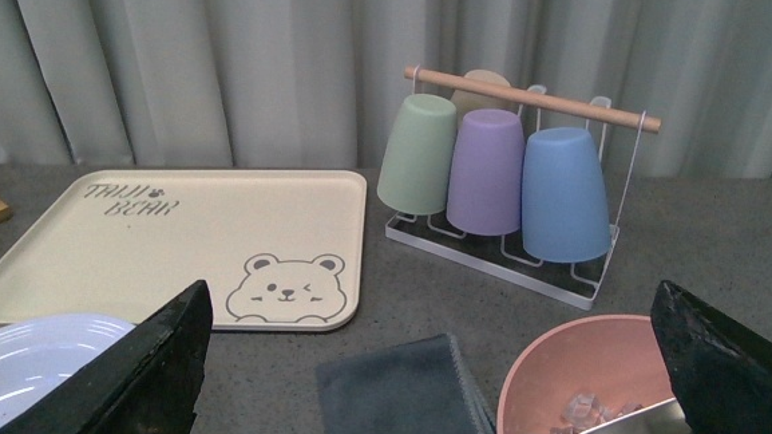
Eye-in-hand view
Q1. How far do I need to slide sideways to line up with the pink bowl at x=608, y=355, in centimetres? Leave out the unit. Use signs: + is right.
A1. +15.4

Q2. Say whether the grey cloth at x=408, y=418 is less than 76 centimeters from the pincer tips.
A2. yes

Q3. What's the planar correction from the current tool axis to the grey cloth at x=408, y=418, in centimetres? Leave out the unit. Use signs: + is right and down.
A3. +1.5, +29.1

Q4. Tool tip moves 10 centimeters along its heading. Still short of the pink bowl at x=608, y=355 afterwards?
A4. yes

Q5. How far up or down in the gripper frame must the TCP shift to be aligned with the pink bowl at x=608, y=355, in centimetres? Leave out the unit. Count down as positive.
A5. +22.9

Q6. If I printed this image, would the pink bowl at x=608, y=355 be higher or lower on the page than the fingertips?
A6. lower

